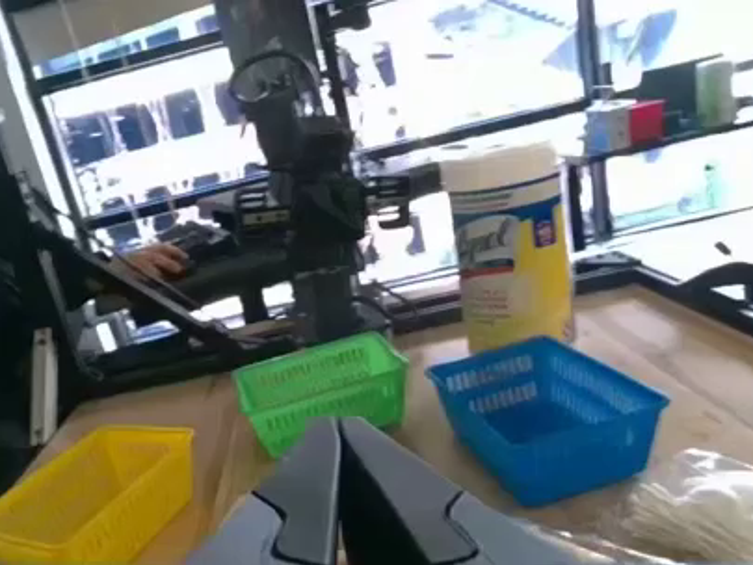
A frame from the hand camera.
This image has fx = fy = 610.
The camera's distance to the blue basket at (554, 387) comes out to 0.503 m.
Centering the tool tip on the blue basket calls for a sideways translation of 0.212 m to the right.
